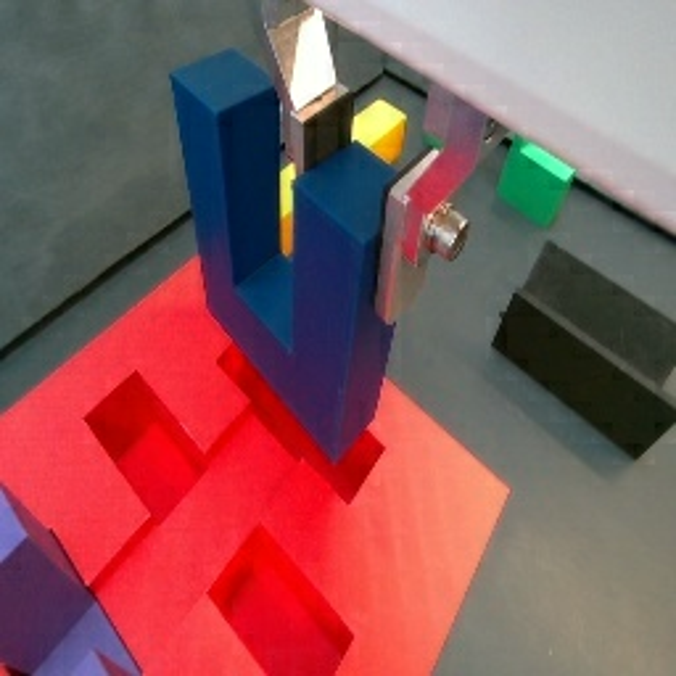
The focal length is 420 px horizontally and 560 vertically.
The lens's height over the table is 10.1 inches.
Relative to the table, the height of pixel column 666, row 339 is 1.1 inches.
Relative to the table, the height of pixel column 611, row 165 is 8.9 inches.
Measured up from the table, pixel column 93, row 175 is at 1.9 inches.
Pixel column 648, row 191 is 8.9 inches above the table.
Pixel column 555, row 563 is 0.0 inches above the table.
